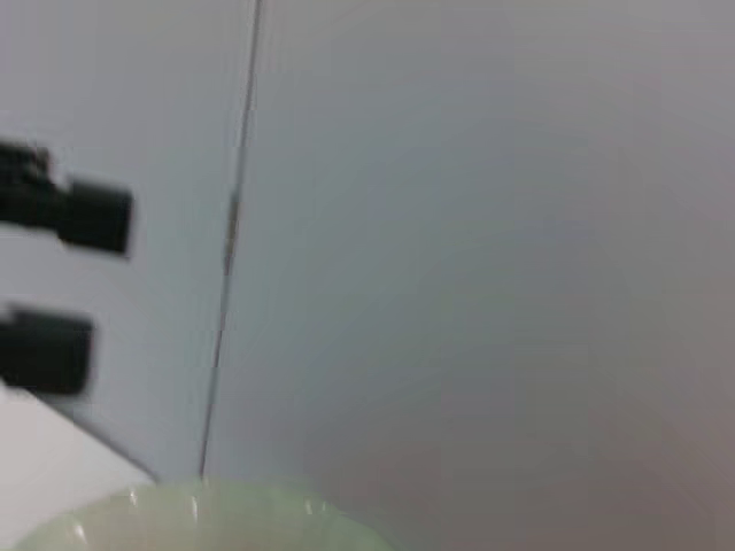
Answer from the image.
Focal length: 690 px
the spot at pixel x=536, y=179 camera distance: 0.294 m
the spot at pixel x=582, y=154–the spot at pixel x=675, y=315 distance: 0.073 m
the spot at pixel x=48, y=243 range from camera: 0.509 m
